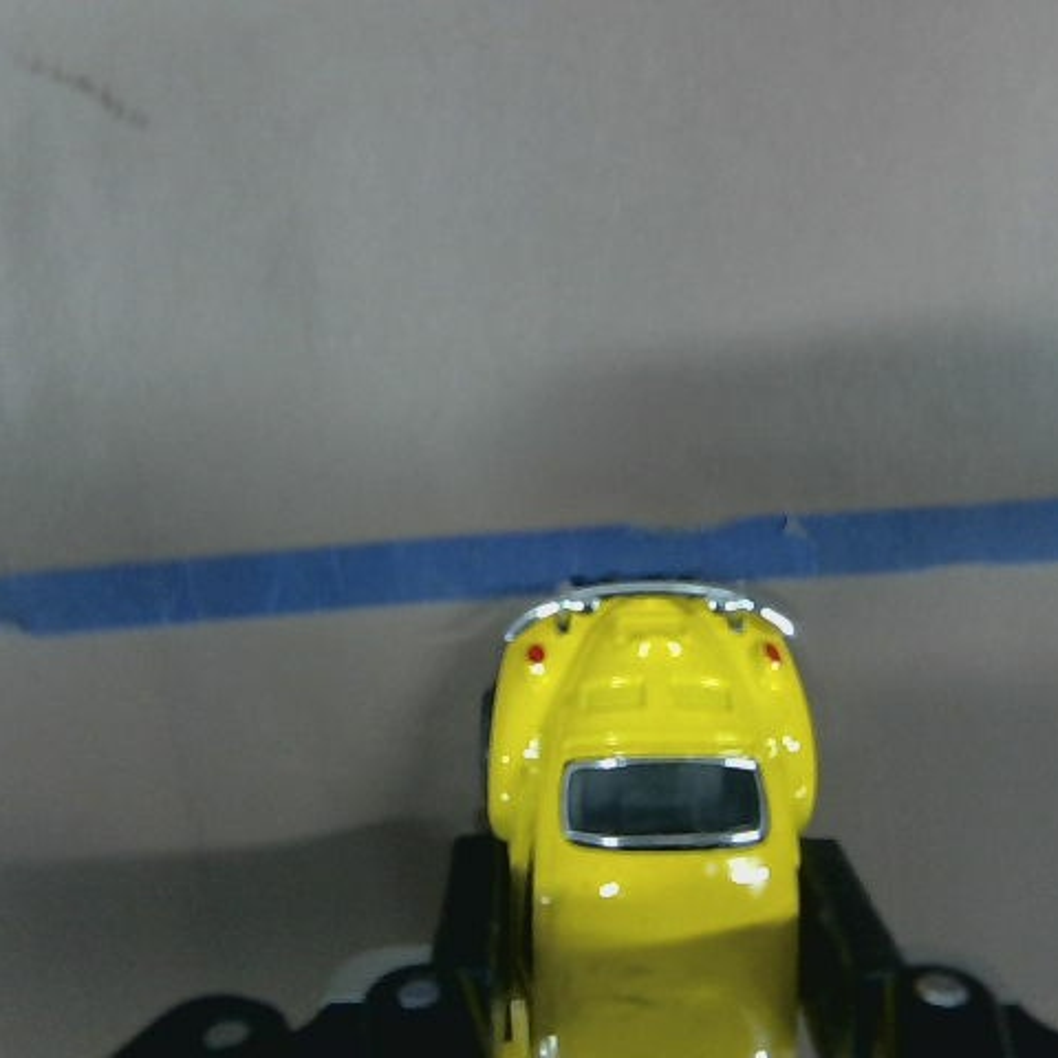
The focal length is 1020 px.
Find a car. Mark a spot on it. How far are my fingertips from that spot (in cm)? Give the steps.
Where the fingertips would meet: at (645, 899), depth ≈ 16.0 cm
Car: at (651, 739), depth ≈ 13.1 cm
Forward = object depth - fingertip depth = 13.1 - 16.0 = -2.9 cm
Right of the fingertips ≈ -0.1 cm
Down from the fingertips ≈ -3.1 cm
Straight-line distance = sqrt(forward^2 + right^2 + down^2) = sqrt((-2.9)^2 + (-0.1)^2 + (-3.1)^2) = 4.2 cm
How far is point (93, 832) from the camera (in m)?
0.164
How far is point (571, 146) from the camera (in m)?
0.143
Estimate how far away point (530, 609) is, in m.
0.157
